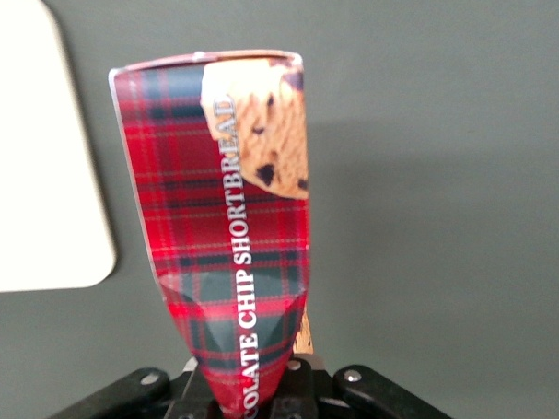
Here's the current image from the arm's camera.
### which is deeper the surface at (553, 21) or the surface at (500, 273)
the surface at (500, 273)

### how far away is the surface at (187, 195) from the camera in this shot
around 7.9 cm

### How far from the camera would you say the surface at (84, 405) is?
around 9.7 cm

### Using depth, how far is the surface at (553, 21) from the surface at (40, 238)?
around 45.8 cm

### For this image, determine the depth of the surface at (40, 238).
around 32.4 cm

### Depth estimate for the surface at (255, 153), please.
around 7.6 cm

